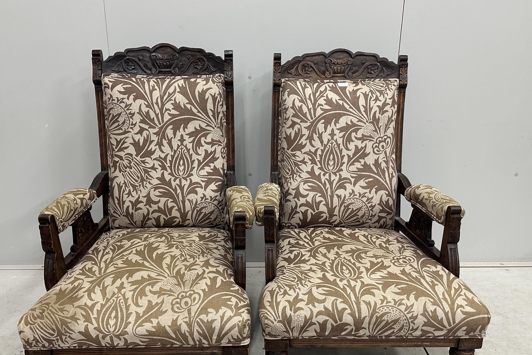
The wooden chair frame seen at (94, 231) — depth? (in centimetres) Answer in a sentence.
In this image, the depth of the wooden chair frame seen at (94, 231) is roughly 159 centimetres.
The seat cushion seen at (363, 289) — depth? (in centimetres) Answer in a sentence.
In this image, the depth of the seat cushion seen at (363, 289) is roughly 128 centimetres.
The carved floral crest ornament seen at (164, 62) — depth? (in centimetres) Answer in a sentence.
In this image, the depth of the carved floral crest ornament seen at (164, 62) is roughly 167 centimetres.
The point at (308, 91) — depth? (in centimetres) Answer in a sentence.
In this image, the depth of the point at (308, 91) is roughly 162 centimetres.
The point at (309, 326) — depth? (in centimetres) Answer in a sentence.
In this image, the depth of the point at (309, 326) is roughly 125 centimetres.
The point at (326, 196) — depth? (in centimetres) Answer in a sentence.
In this image, the depth of the point at (326, 196) is roughly 161 centimetres.
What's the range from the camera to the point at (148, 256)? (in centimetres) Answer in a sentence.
The camera sees the point at (148, 256) at a depth of 142 centimetres.
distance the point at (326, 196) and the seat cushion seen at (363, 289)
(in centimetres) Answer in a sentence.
The 3D distance between the point at (326, 196) and the seat cushion seen at (363, 289) comes to 41 centimetres.
